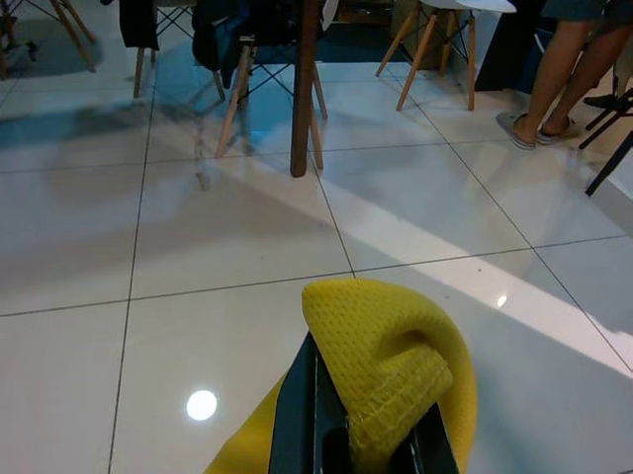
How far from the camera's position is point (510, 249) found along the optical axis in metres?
1.168

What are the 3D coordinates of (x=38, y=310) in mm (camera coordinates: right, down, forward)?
(-655, 174, 933)

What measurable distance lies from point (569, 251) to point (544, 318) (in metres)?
0.284

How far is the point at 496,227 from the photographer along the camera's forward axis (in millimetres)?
1229

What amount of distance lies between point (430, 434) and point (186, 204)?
48.16 inches

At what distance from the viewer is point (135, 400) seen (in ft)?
2.654

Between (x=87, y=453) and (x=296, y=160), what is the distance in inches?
35.85

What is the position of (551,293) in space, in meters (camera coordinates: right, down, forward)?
(0.609, 0.154, 1.061)

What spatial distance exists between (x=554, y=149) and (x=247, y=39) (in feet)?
4.068

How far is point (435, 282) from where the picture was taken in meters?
1.060

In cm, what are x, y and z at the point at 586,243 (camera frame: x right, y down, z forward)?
(79.2, 2.3, 120.0)

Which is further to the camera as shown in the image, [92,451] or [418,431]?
[92,451]

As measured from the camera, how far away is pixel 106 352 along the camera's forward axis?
0.875 metres

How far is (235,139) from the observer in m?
1.465

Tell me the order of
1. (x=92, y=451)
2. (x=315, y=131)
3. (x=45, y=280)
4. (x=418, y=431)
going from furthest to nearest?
(x=315, y=131) → (x=45, y=280) → (x=92, y=451) → (x=418, y=431)

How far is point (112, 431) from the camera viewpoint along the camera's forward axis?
76.9 cm

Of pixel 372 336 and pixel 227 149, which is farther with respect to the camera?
pixel 227 149

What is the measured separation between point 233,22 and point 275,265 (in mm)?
578

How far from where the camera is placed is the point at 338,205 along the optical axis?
1.247 meters

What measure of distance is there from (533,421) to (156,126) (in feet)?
4.809

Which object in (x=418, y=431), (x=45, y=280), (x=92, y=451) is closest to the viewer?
(x=418, y=431)

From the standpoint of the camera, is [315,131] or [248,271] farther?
[315,131]

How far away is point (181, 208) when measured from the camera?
3.927 feet
